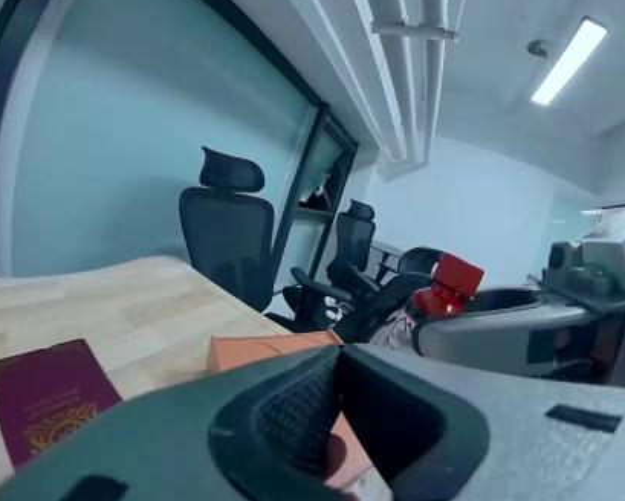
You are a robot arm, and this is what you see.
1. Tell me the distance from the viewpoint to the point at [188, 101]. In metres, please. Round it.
0.8 metres
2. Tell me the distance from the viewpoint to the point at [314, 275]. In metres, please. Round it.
2.7 metres
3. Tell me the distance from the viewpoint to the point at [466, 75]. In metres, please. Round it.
2.2 metres
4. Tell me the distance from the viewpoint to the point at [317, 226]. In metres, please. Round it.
2.5 metres
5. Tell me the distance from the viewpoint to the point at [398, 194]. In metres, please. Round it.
3.0 metres
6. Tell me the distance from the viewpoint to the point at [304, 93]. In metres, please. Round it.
1.4 metres
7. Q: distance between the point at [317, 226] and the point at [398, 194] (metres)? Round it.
1.4 metres
